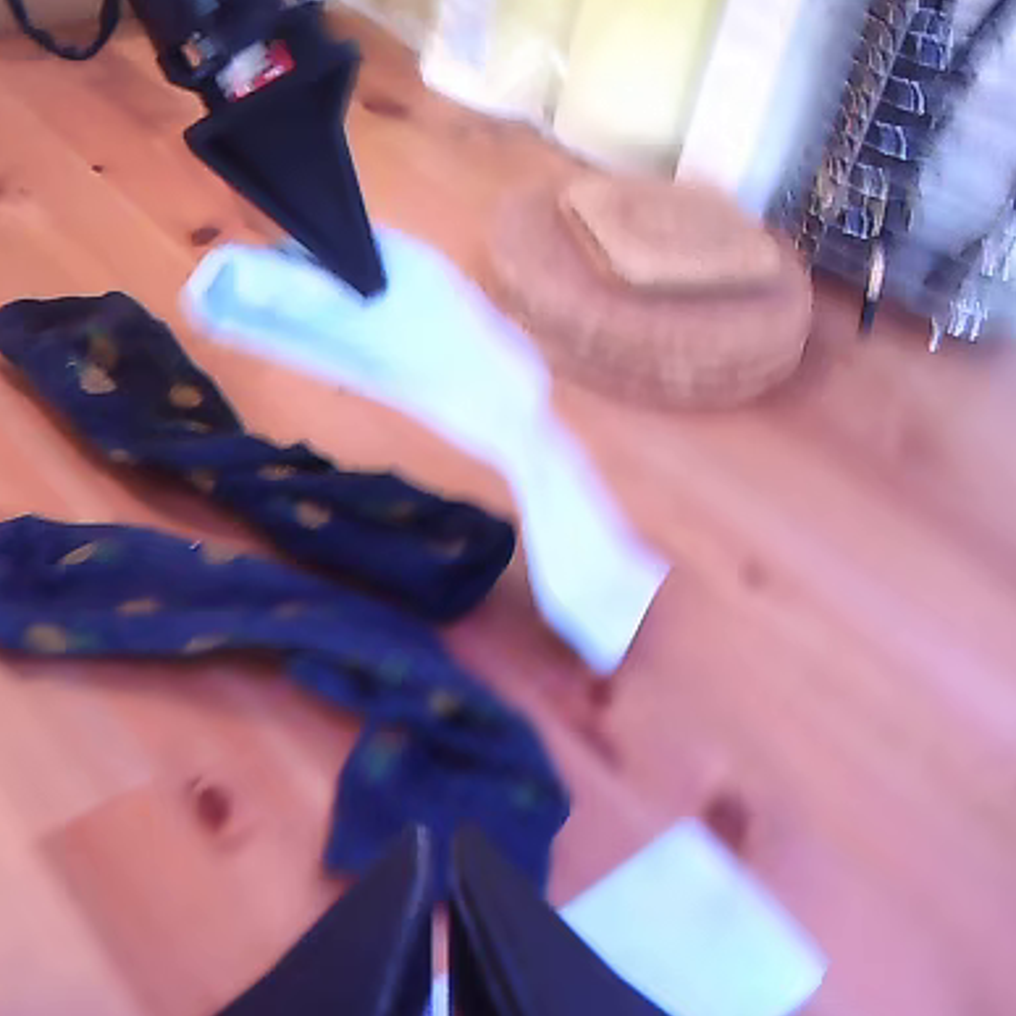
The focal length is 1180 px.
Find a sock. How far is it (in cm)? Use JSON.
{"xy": [429, 350], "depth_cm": 42.0}
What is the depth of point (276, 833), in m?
0.399
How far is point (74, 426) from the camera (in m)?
0.526
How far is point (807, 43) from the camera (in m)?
0.678
